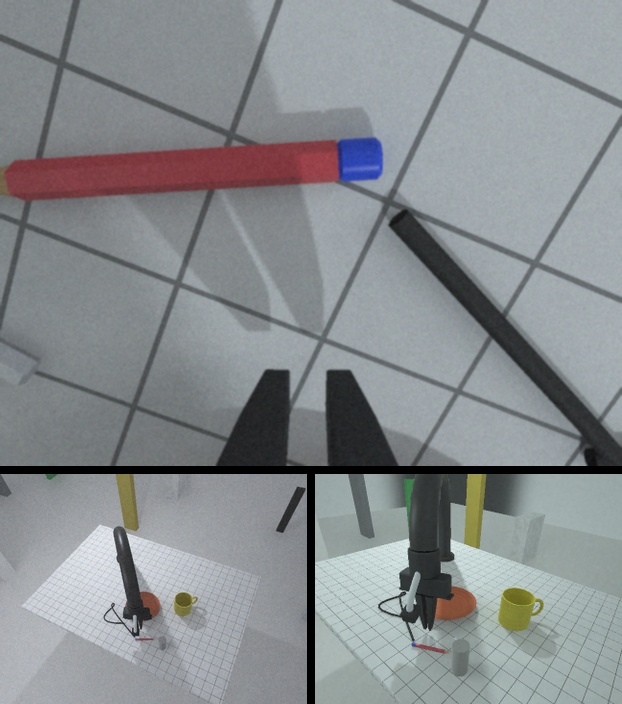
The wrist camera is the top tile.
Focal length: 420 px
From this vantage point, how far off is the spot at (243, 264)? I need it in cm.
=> 10.7 cm
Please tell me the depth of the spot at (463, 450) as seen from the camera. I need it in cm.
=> 12.1 cm
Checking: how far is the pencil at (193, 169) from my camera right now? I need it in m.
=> 0.091 m
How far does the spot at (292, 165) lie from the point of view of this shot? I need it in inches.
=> 3.6 in
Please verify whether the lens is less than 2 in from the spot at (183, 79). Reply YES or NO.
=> NO
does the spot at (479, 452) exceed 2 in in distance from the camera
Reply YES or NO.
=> YES
